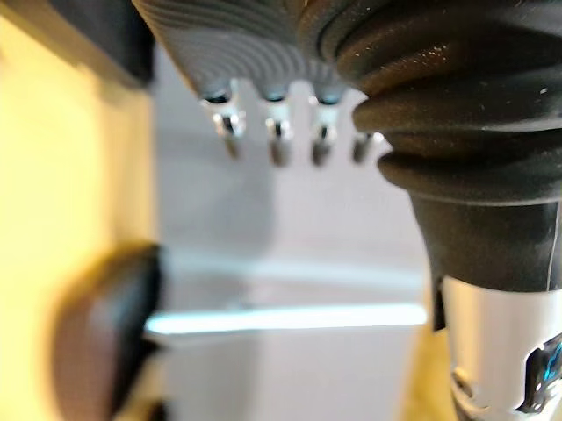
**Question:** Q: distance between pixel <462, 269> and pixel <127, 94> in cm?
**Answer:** 42.3 cm

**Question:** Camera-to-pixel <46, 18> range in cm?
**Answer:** 17.7 cm

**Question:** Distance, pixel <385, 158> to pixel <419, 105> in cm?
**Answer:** 2.9 cm

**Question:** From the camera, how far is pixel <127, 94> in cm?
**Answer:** 35.4 cm

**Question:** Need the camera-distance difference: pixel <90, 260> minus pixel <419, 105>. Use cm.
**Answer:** 24.3 cm

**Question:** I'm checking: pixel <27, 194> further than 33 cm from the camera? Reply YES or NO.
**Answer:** NO

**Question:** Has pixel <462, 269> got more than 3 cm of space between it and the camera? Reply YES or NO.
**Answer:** YES

